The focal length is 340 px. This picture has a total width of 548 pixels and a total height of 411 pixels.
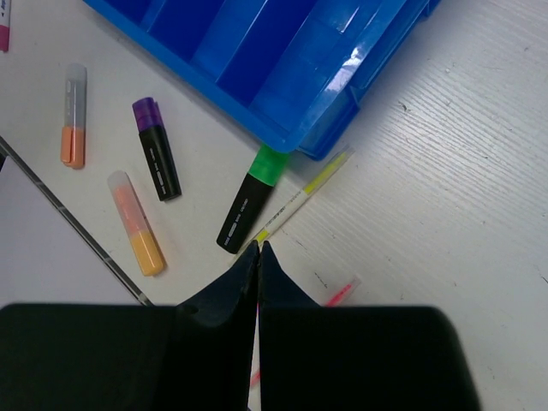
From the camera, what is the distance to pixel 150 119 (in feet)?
1.09

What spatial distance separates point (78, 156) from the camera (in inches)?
15.05

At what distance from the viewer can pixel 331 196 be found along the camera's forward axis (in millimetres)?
280

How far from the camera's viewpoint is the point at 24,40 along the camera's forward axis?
42.9cm

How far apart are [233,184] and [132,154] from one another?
13.0 centimetres

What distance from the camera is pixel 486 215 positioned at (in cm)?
23.7

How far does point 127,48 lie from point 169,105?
0.298 feet

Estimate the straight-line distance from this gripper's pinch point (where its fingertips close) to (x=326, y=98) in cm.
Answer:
10.3

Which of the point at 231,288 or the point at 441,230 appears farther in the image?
the point at 441,230

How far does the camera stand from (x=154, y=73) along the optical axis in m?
0.35

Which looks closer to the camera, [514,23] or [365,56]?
[365,56]

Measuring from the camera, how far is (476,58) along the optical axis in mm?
238

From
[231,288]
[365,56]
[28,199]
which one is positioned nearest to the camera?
[231,288]

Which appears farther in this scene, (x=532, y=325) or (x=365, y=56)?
(x=532, y=325)

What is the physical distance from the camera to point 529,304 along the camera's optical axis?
0.749 feet

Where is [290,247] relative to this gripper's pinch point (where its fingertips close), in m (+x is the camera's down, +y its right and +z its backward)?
(0.016, 0.021, -0.145)

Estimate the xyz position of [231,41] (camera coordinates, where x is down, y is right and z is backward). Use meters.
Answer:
(-0.155, -0.039, -0.305)

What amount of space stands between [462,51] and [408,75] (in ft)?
0.13

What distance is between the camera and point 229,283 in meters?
0.10

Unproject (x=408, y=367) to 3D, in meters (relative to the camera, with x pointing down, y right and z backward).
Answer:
(0.014, 0.012, -0.031)

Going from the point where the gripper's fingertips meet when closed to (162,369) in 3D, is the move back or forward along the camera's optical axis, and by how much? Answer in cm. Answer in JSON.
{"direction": "back", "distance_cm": 11.6}

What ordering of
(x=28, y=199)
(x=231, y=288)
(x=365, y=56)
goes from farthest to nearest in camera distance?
(x=28, y=199) > (x=365, y=56) > (x=231, y=288)

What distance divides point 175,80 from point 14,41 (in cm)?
27.5

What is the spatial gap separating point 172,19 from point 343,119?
0.549 feet

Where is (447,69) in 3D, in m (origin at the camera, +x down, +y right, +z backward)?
(-0.104, 0.128, -0.245)

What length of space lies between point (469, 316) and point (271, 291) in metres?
0.22

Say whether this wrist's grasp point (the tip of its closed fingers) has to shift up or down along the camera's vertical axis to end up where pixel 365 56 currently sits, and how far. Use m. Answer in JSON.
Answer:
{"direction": "up", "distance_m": 0.104}
